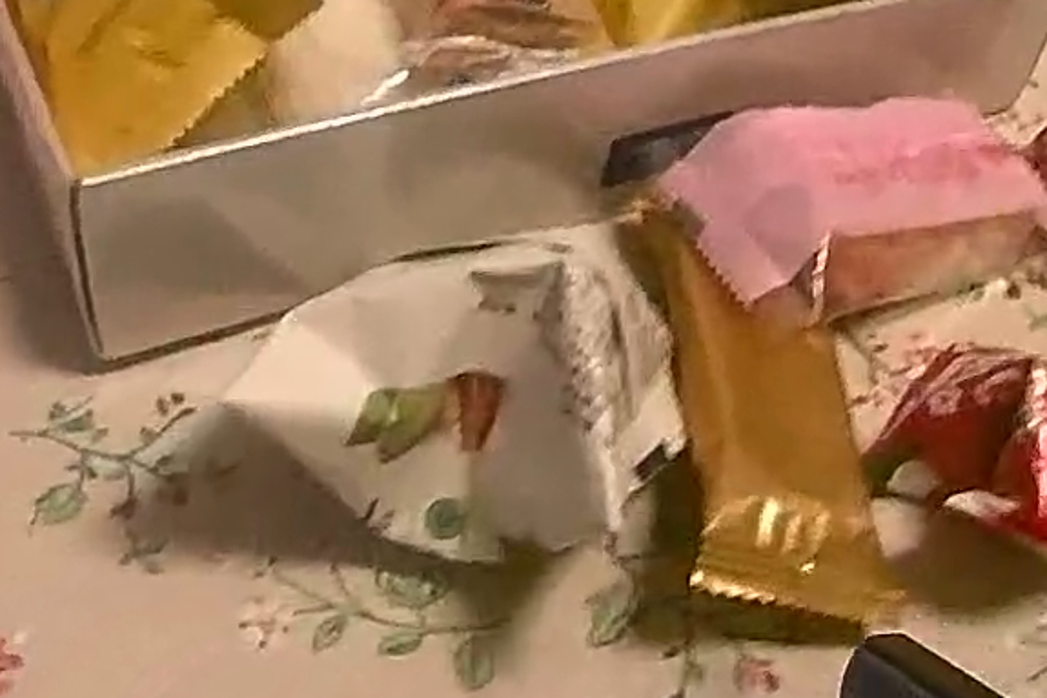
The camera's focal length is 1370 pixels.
With sorted(objs, key=lambda o: o.x), would the pink wafer packet @ x=823, y=214 appear after or before a detection at the image's centre column?
(A) before
(B) after
Answer:
B
To make the centring error on the silver-sided pink box @ x=206, y=239 worse, should the camera be rotated left or right?
(A) left
(B) right
Answer:
B
